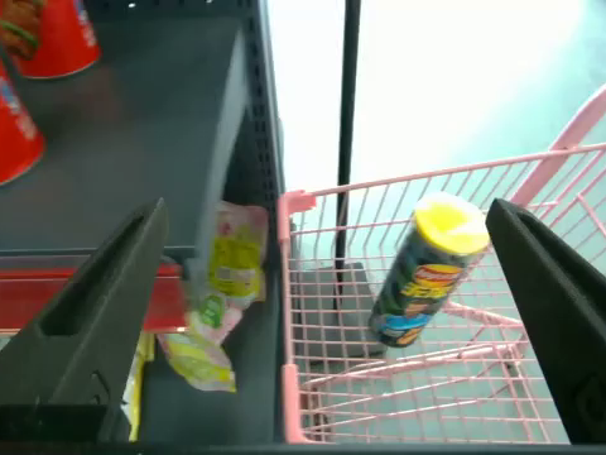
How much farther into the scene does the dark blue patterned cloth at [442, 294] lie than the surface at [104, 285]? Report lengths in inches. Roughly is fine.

There isn't a dark blue patterned cloth in this view.

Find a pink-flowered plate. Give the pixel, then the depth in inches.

I can't see the pink-flowered plate here.

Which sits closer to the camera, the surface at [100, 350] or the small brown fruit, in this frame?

I don't see a small brown fruit.

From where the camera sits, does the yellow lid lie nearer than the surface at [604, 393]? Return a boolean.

False

